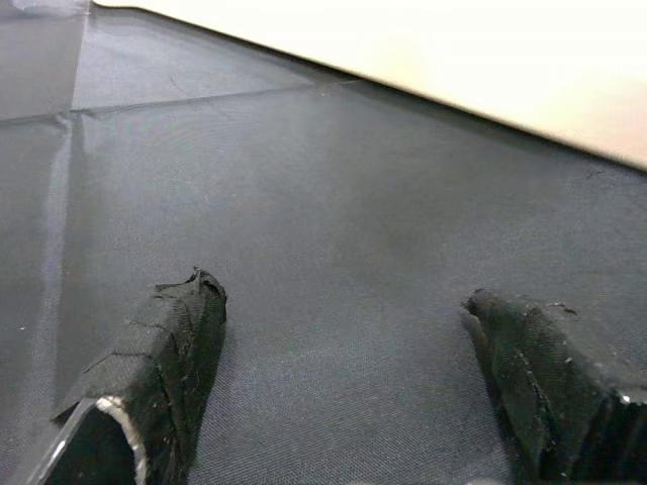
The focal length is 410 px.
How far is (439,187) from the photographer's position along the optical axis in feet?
0.603

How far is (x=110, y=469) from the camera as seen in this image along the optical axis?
6.0 cm

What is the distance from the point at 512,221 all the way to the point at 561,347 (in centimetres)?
10.5

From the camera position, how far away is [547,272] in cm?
14.3

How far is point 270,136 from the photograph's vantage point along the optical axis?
218 mm

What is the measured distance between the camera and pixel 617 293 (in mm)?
137

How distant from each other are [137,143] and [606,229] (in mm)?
215

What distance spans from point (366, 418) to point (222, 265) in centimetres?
7.1

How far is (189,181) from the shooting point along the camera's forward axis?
18.3 cm

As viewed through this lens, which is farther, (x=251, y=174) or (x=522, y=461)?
(x=251, y=174)

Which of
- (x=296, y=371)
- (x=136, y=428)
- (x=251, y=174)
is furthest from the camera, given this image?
(x=251, y=174)

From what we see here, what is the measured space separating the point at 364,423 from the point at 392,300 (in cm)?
4.2

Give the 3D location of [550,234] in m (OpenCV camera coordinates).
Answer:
(0.087, -0.003, 0.159)

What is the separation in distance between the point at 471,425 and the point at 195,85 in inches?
9.81

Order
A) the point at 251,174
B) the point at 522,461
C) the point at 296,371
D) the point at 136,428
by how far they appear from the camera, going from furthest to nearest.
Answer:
the point at 251,174
the point at 296,371
the point at 522,461
the point at 136,428

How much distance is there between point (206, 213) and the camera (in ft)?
0.541

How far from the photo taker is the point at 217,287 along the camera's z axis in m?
0.091

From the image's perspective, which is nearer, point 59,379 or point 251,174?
point 59,379

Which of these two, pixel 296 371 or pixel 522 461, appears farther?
pixel 296 371

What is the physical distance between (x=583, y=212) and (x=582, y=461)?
13.5 cm

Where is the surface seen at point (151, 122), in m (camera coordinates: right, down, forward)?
(-0.095, -0.065, 0.224)

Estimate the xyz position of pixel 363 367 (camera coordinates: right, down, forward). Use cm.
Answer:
(1.0, 3.3, 10.8)

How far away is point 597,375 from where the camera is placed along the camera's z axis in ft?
0.202
